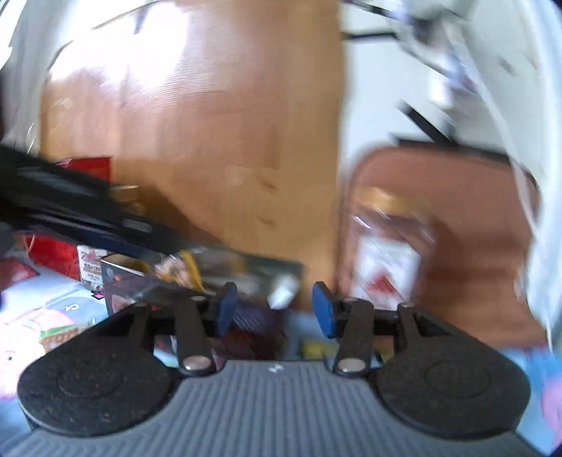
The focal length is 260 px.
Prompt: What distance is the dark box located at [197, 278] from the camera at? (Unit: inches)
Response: Approximately 11 inches

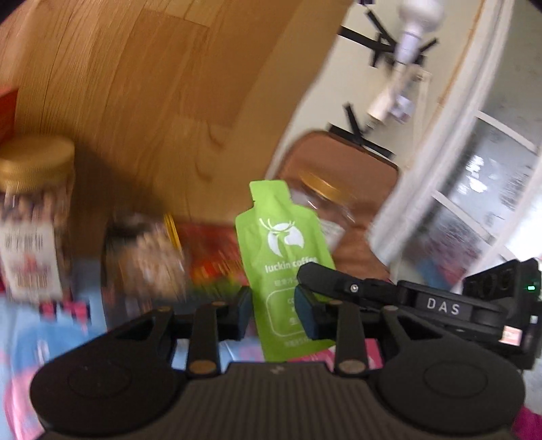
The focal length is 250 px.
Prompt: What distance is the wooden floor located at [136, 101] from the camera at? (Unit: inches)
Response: Approximately 9 inches

